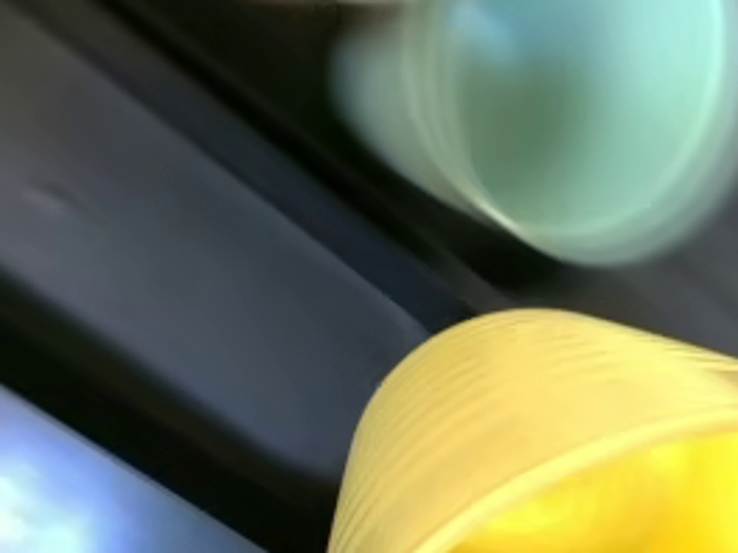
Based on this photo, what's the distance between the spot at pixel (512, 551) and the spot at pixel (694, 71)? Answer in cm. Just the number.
11.5
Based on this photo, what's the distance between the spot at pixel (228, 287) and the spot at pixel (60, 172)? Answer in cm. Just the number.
5.6
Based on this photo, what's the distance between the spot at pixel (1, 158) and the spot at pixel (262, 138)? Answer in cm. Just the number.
7.1
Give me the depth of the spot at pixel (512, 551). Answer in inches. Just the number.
6.2
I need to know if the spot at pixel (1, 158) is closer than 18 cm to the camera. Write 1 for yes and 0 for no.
0
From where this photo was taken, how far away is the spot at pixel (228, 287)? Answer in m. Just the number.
0.260
